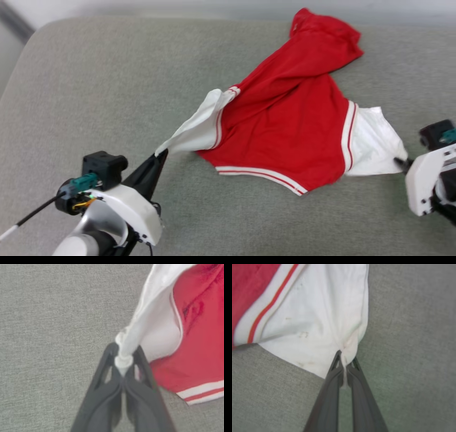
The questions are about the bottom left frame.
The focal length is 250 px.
[request] From where this photo was taken, how far away is pixel (59, 267)? Reply in plain English.
[reply] I'd estimate 29.3 centimeters.
[request] From where this photo was taken, how far away is pixel (52, 277)? Reply in plain English.
[reply] I'd estimate 28.3 centimeters.
[request] From where this photo was taken, how far away is pixel (166, 424)? Reply in plain English.
[reply] I'd estimate 6.6 centimeters.
[request] From where this photo was taken, how far away is pixel (40, 413)? Reply in plain English.
[reply] I'd estimate 20.6 centimeters.
[request] From where this photo was taken, how far away is pixel (104, 273)? Reply in plain English.
[reply] I'd estimate 29.0 centimeters.
[request] From where this photo was taken, how far away is pixel (61, 279)? Reply in plain English.
[reply] I'd estimate 28.2 centimeters.
